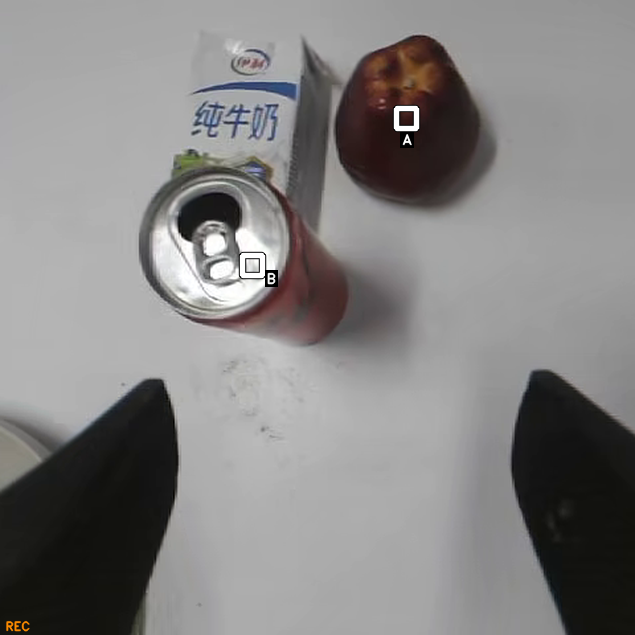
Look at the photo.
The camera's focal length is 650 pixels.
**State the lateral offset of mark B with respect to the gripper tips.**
30 mm to the left

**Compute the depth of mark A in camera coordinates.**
~286 mm

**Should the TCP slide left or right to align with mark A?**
right

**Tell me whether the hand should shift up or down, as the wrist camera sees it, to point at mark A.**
up

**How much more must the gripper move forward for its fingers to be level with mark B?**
~103 mm

